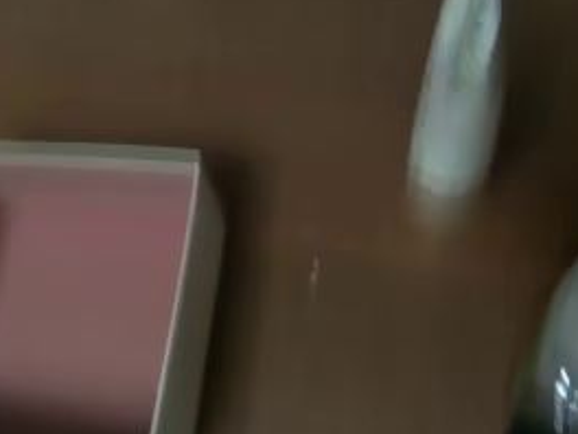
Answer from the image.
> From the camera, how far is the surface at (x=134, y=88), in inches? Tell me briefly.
The distance between the lens and the surface at (x=134, y=88) is 22.1 in.
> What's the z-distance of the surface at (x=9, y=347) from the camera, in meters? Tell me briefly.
The depth of the surface at (x=9, y=347) is 0.485 m.
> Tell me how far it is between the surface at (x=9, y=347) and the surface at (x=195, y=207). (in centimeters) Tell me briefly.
The surface at (x=195, y=207) lies at a distance from the surface at (x=9, y=347) of about 18.7 cm.
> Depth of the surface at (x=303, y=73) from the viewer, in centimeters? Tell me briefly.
The estimated depth of the surface at (x=303, y=73) from the camera is 54.9 cm.
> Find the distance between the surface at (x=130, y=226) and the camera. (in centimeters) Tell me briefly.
The estimated depth of the surface at (x=130, y=226) from the camera is 51.1 cm.
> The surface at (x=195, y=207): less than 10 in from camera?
No
